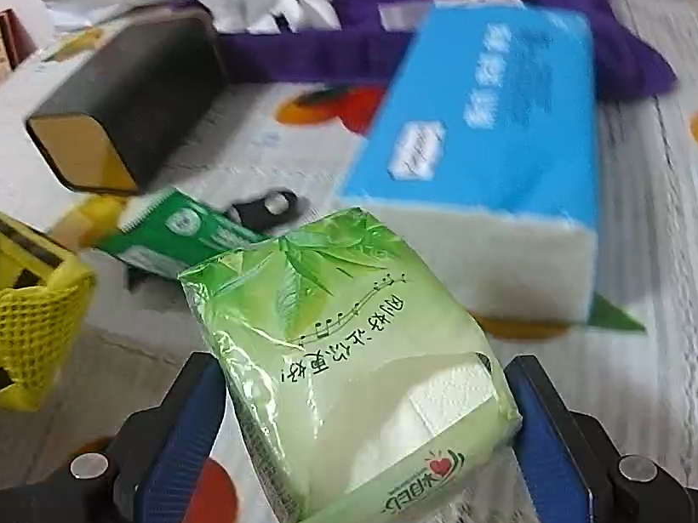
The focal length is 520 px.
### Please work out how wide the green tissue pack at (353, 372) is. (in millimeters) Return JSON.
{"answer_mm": 55}

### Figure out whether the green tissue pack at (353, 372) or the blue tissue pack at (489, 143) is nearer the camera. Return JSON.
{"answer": "green tissue pack"}

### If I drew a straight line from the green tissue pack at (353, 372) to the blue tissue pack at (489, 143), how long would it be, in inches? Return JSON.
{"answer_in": 4.1}

